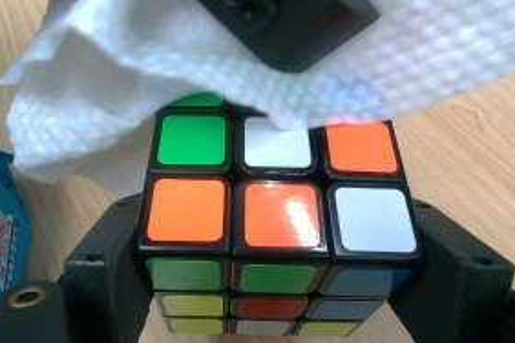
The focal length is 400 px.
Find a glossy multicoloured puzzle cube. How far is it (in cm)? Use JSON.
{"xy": [280, 252], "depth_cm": 6.6}
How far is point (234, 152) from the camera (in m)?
0.08
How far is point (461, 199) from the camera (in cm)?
19.0
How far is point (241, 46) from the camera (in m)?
0.09
